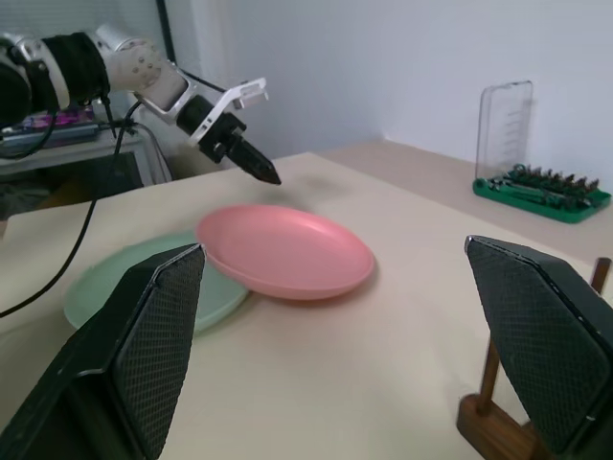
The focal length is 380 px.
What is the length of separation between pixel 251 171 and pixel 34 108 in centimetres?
24.1

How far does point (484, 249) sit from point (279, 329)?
26.3 cm

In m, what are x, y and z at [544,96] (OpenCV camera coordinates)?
(0.379, -0.208, 0.580)

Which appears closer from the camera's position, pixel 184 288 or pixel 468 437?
pixel 184 288

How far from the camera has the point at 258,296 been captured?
0.38 meters

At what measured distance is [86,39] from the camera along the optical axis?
36.4 centimetres

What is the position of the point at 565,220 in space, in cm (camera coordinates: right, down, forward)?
(34.0, -1.2, 47.9)

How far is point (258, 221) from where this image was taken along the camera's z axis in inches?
18.57

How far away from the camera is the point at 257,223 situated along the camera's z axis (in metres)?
0.47

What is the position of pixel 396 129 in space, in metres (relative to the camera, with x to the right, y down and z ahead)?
(0.218, -0.231, 0.866)

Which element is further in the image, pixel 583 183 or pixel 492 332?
pixel 583 183

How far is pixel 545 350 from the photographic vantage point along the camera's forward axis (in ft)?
0.23

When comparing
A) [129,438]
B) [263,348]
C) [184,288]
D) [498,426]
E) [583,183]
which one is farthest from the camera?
[583,183]

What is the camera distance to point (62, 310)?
0.38m

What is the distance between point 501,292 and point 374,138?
2.937ft

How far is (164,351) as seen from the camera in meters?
0.07

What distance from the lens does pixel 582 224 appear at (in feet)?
1.55

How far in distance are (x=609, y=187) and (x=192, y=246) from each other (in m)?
0.64

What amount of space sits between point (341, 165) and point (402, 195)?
19.8cm

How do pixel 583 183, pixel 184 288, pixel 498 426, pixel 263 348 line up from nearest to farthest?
pixel 184 288, pixel 498 426, pixel 263 348, pixel 583 183

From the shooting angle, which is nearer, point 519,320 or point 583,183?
point 519,320

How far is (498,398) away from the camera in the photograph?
260 millimetres

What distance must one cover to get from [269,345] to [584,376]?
0.28 meters
